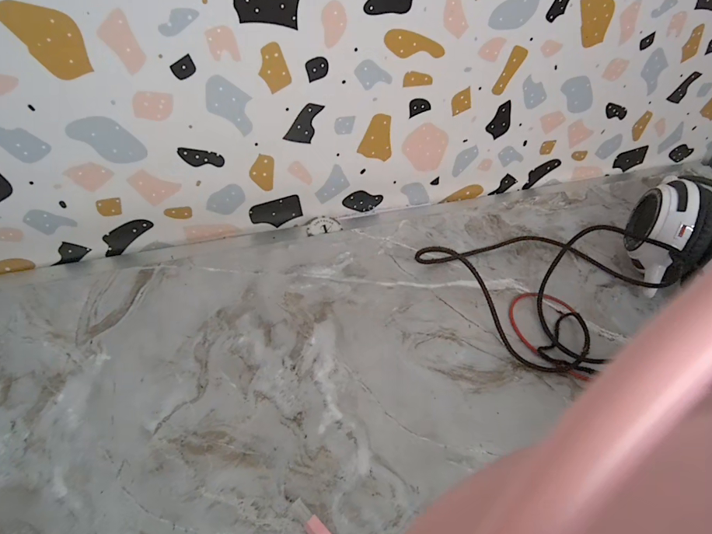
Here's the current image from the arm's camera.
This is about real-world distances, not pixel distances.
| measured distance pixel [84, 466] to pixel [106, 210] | 8.8 in |
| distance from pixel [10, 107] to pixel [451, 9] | 14.6 in |
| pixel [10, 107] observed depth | 16.3 in |
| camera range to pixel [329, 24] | 18.2 in |
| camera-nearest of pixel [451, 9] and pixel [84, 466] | pixel [84, 466] |
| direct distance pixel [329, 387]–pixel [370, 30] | 11.6 in |
